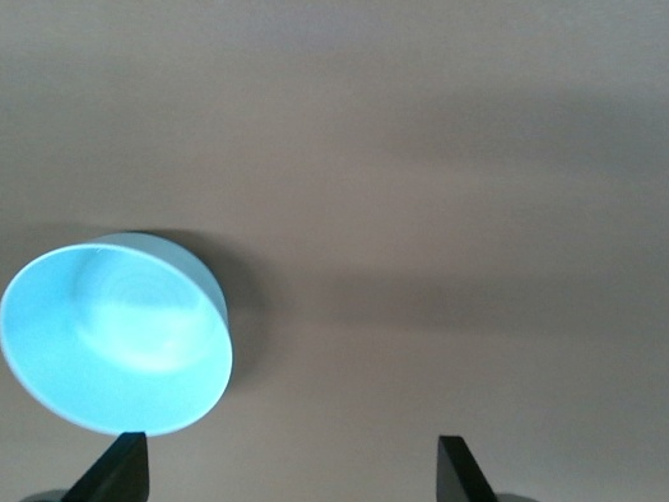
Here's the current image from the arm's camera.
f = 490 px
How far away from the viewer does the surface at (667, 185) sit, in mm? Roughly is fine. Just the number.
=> 261
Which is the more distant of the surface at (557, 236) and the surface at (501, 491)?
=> surface at (501, 491)
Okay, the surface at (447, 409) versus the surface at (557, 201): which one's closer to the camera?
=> surface at (557, 201)
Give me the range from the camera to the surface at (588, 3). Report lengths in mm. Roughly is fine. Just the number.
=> 227
